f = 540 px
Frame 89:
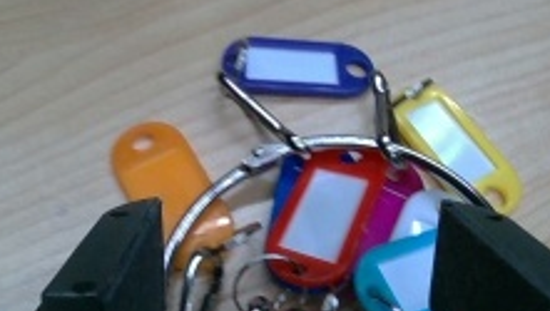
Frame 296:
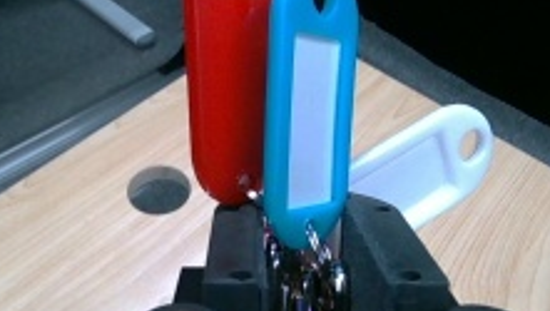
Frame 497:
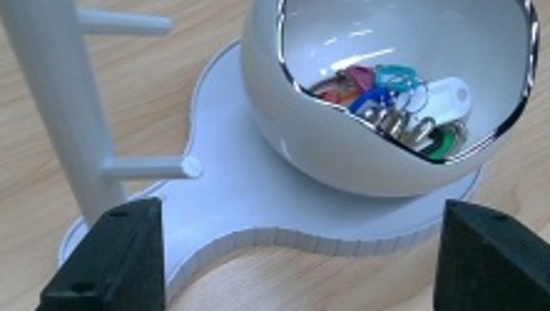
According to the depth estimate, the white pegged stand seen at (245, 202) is 10.6 inches from the camera.
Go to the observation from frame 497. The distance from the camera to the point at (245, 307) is 9.8 inches.
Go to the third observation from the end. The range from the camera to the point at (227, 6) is 7.4 inches.
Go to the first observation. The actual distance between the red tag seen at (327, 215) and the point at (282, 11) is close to 3.2 inches.
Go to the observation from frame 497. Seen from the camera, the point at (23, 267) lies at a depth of 9.9 inches.
